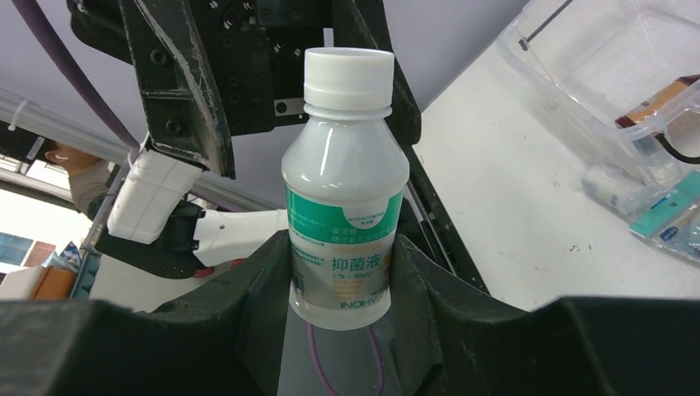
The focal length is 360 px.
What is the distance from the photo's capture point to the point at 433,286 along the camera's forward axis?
3.46 inches

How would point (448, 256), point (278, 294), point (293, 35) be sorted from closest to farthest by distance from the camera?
point (278, 294) → point (293, 35) → point (448, 256)

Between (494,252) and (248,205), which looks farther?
(248,205)

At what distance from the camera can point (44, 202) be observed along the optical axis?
10.228 feet

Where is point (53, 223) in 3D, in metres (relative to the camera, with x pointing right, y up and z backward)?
(-2.572, -0.233, -3.095)

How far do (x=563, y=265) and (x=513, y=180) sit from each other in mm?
131

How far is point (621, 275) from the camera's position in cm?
34.7

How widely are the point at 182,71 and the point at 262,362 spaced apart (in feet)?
0.32

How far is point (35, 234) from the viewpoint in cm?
301.1

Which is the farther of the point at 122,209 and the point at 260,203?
the point at 260,203

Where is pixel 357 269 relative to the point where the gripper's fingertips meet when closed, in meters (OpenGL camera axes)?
(0.006, -0.007, 0.024)

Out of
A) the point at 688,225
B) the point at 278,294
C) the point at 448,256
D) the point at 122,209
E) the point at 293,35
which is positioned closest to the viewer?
the point at 278,294

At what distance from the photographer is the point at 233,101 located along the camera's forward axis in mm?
179

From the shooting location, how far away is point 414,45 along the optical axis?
2.052 ft

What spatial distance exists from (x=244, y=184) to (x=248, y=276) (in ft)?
2.31

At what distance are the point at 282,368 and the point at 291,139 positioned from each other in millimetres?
448

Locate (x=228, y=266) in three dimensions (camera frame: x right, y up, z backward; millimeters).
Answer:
(-171, -99, -515)

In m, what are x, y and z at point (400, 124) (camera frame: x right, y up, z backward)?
(0.021, 0.029, -0.143)

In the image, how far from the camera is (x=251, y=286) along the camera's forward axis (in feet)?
0.29

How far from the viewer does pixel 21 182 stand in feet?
10.05

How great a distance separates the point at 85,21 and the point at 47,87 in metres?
0.45

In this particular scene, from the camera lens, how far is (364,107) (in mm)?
108

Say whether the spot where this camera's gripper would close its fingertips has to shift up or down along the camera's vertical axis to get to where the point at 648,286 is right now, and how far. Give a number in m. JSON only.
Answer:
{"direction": "down", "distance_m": 0.065}

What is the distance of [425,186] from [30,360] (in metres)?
0.59

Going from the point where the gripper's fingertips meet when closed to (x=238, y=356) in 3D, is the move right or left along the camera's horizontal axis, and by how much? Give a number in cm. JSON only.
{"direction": "left", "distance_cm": 1.9}

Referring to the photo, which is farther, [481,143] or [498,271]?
[481,143]

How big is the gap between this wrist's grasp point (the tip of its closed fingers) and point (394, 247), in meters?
0.03
